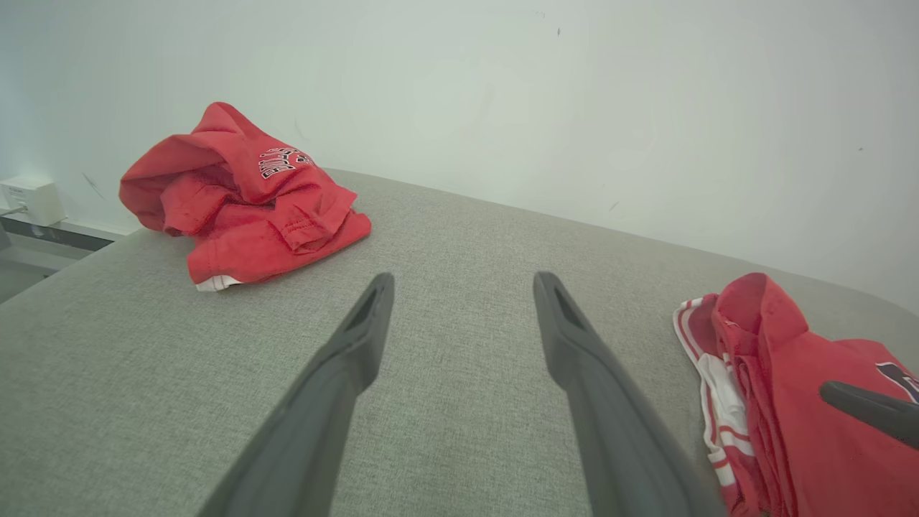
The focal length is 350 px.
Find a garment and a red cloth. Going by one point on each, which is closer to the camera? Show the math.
Garment: pixel (805, 462), depth ≈ 19.6 cm
Red cloth: pixel (225, 187), depth ≈ 28.2 cm
Depths: 19.6 < 28.2
Answer: garment
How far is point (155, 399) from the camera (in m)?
0.198
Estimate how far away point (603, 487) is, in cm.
6.0
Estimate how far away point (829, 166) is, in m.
0.572
